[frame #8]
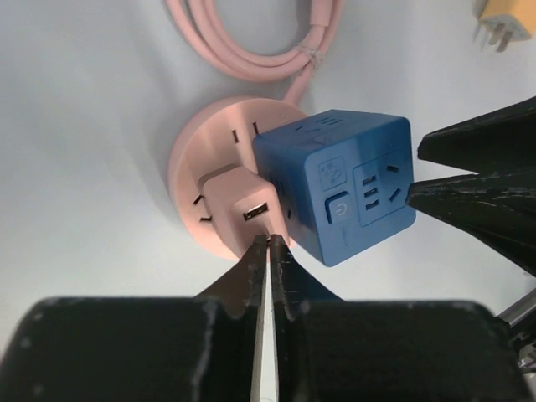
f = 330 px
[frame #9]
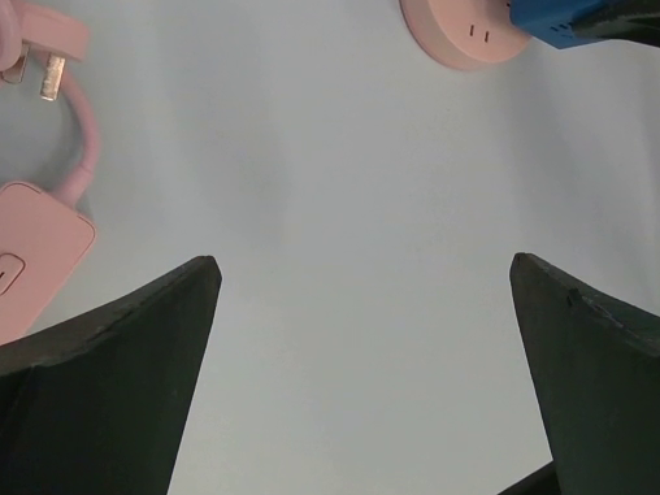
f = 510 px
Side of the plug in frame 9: left.
